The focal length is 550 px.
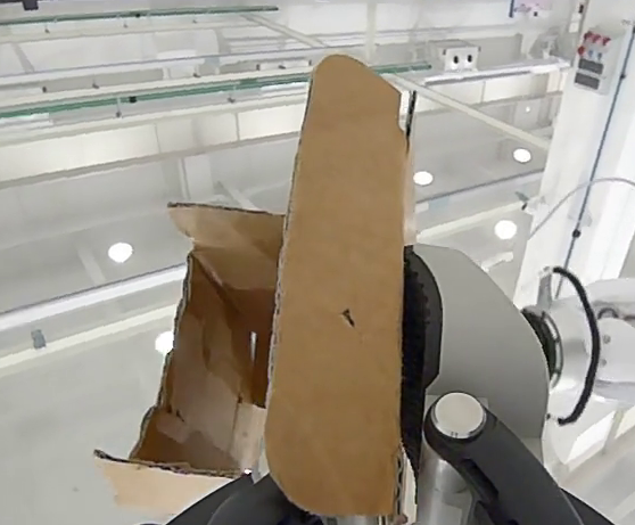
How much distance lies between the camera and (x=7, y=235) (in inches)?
179.67

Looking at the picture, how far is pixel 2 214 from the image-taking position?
4.566 metres

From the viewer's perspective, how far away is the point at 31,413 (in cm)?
383.1

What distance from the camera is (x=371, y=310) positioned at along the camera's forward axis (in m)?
0.091

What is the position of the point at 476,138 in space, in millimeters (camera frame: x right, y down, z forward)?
(1396, -1174, 5001)

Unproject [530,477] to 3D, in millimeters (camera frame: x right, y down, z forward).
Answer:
(29, 31, 74)

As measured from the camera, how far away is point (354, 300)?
9.2cm

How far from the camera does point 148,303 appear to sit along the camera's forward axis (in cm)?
417.7

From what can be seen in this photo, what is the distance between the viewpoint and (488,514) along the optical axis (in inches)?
3.01

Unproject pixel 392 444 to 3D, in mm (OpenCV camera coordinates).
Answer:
(10, 28, 84)

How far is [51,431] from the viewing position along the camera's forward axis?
3.767m

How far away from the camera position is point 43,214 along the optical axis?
15.245 ft
